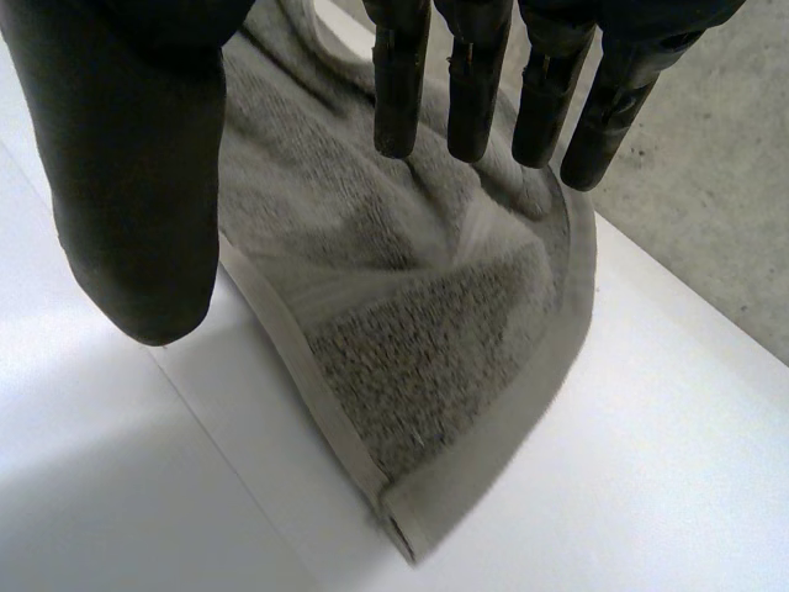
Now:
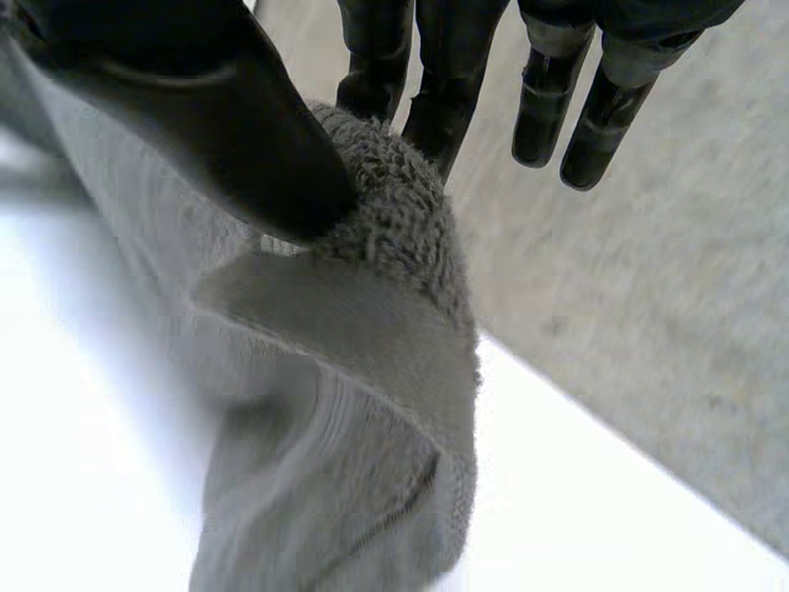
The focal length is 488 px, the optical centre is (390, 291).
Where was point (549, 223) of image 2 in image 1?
out of view
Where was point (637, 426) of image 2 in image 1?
[699, 266]
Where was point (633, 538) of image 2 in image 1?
[699, 376]
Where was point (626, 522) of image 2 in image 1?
[690, 360]
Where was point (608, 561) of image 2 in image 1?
[676, 394]
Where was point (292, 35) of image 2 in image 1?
out of view
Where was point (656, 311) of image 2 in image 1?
[766, 118]
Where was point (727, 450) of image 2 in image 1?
out of view
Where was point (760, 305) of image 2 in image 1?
out of view
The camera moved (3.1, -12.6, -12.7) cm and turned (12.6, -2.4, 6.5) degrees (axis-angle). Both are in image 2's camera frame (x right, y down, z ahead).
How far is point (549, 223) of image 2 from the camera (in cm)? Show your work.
Match in image 1: out of view, so can't triangulate
Depth ≈ 65.9 cm
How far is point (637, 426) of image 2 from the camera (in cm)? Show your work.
Match in image 1: (699, 266)
Lens distortion: small
Corrected for the turn = (699, 266) rotated by (-12.6, 2.4, -6.5) degrees = (731, 337)
Disparity in x = 731 - 637 = 94 px
Pixels from centre = 731 - 390 = 341 px
Depth = (focal length · move right - pixels from centre · move ahead) / disparity = (488 · 3.1 - 341 · (-12.7)) / 94 = (1512.8 - (-4330.7)) / 94 = 5843.5 / 94 = 62.2 cm
